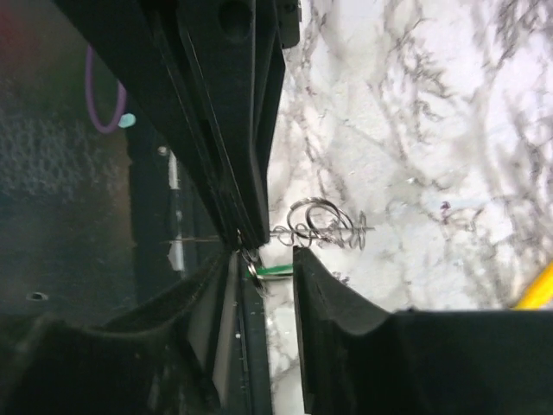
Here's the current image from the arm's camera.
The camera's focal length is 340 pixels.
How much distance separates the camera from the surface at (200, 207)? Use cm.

I'd estimate 40.4 cm.

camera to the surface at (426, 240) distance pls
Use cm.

The camera is 36.6 cm from the surface at (426, 240).

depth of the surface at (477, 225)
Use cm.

Depth: 35.9 cm.

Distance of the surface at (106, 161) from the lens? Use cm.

It's roughly 42.4 cm from the lens.

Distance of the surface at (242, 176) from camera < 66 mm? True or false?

False

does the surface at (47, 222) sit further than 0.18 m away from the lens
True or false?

True

